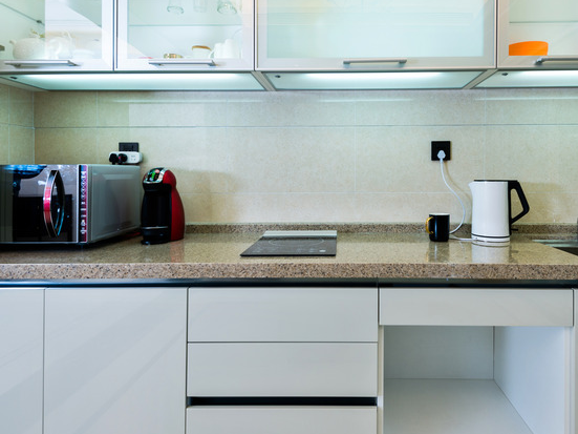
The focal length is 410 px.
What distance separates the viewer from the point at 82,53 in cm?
158

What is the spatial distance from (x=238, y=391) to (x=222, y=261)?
378 mm

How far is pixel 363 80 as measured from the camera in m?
1.60

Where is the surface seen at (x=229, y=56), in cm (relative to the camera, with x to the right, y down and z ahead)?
(-21, -59, 151)

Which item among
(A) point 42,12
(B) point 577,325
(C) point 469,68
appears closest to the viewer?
(B) point 577,325

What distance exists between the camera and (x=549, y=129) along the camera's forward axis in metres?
1.68

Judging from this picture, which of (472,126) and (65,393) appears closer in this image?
(65,393)

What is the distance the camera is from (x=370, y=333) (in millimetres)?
1188

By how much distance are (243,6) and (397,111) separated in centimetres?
77

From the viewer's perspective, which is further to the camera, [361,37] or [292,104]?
[292,104]

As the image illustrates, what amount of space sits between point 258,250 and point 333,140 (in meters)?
0.70

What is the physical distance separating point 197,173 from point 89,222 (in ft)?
1.88

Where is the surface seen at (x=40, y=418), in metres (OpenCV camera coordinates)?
(-0.71, 0.58, 1.31)

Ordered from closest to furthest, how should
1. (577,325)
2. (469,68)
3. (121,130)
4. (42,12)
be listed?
(577,325) < (469,68) < (42,12) < (121,130)

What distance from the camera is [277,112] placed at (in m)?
1.85

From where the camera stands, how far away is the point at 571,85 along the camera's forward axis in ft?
5.30

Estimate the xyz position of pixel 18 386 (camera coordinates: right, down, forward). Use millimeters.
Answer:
(-776, 487, 1309)

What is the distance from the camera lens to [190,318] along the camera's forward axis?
1240 millimetres

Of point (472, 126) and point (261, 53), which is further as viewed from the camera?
point (472, 126)

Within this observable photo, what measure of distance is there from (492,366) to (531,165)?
2.96ft

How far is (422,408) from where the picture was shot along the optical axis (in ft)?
5.09

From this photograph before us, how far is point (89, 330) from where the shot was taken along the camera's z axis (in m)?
1.27

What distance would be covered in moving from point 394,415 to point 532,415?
47 cm
